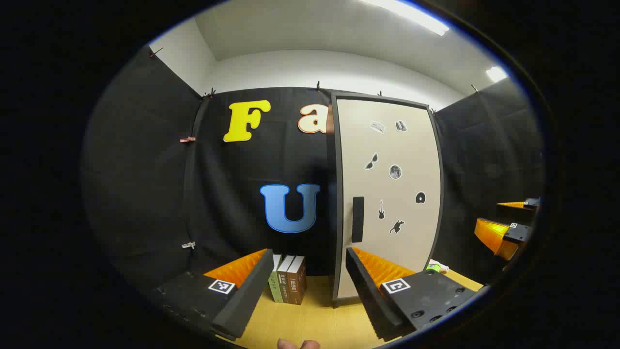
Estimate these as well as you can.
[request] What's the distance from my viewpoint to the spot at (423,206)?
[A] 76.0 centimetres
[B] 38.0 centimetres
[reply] B
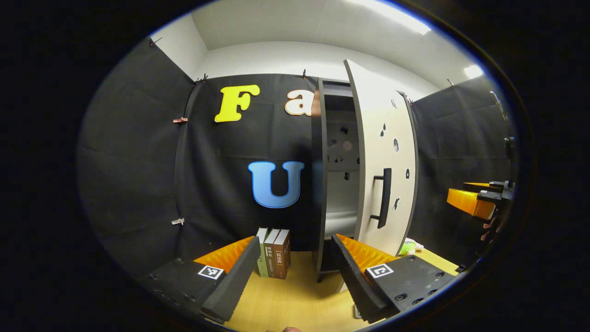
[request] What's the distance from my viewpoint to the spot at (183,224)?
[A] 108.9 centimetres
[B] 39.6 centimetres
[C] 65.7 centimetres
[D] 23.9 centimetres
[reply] C
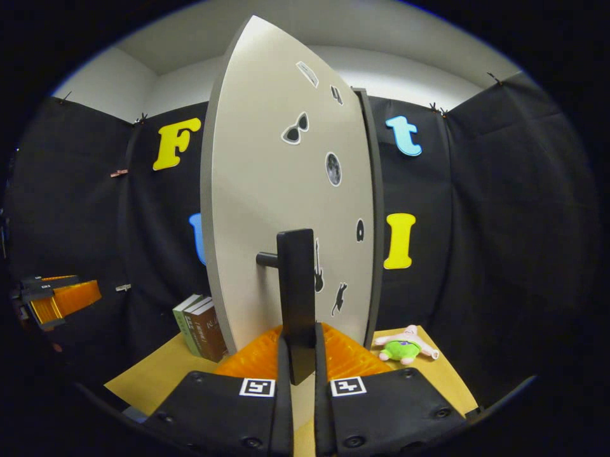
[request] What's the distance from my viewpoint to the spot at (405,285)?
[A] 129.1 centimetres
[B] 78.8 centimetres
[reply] B
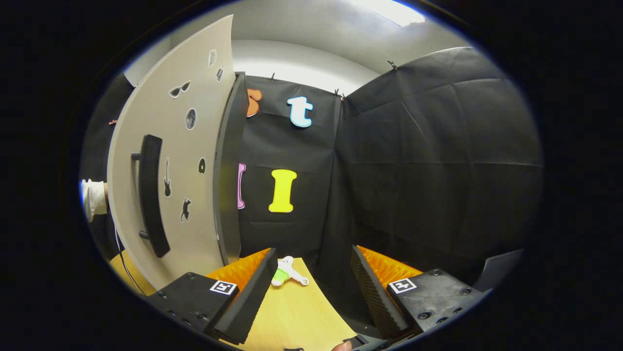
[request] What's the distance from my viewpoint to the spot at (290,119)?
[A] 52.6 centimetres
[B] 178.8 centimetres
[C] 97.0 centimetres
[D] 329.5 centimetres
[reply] C
